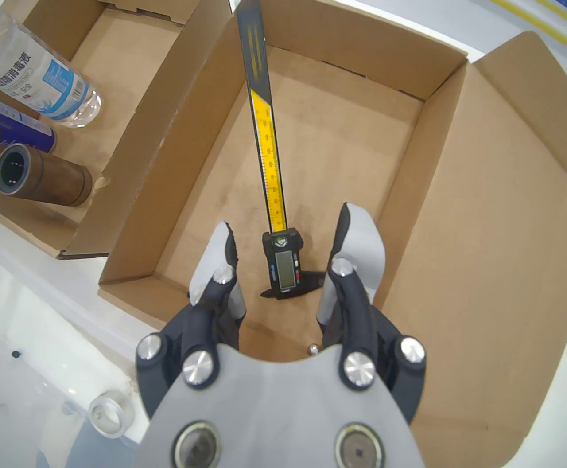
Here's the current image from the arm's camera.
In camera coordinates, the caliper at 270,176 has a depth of 15.7 centimetres.
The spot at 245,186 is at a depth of 23.5 centimetres.
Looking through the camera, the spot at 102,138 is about 24.5 centimetres away.
